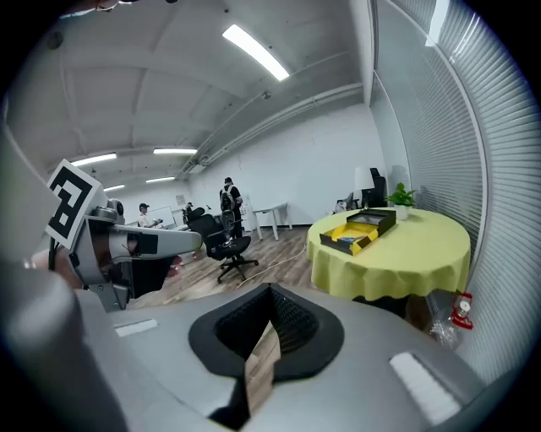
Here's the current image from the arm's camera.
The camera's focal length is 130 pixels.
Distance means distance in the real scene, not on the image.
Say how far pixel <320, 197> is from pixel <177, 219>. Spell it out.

twenty-one feet

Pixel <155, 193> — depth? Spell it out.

sixteen feet

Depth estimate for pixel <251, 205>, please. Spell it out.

fourteen feet

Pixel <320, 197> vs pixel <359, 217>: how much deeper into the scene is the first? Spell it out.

seven feet

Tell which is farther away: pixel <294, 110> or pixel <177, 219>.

pixel <177, 219>

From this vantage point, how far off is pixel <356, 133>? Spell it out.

seven feet

